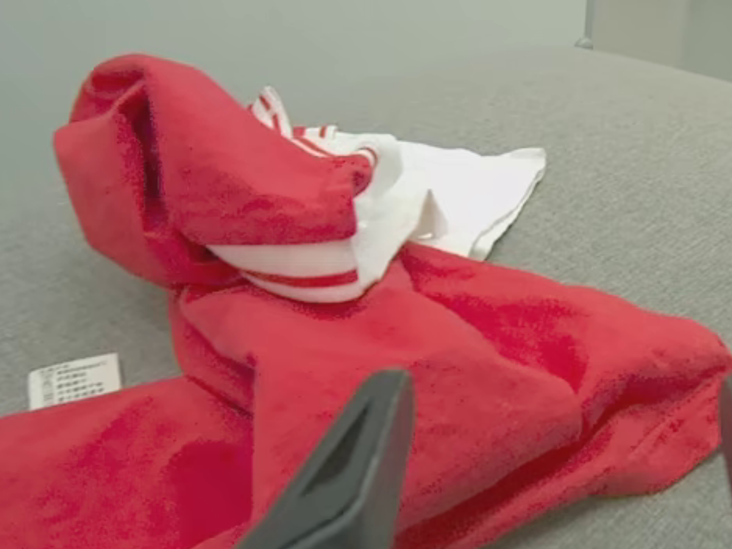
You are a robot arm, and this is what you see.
Q1. In this image, is point (52, 30) over 0.4 meters away from the camera? Return a boolean.
A1. True

Q2. Where along the depth axis is point (506, 233), counting from the camera? Answer in m.
A2. 0.346 meters.

Q3. Which is nearer to the camera, would you say: point (419, 345) or point (710, 460)?
A3. Point (419, 345).

Q4. depth from camera for point (687, 373)
Answer in m.
A4. 0.230 meters.

Q5. Give the depth of point (437, 279) relative to the camera. Answer in m.
A5. 0.284 meters.

Q6. What is the depth value of point (637, 206)? Answer in m.
A6. 0.366 meters.

Q7. Next, the distance between point (52, 30) and point (506, 233). Answer in m.
A7. 0.535 meters.

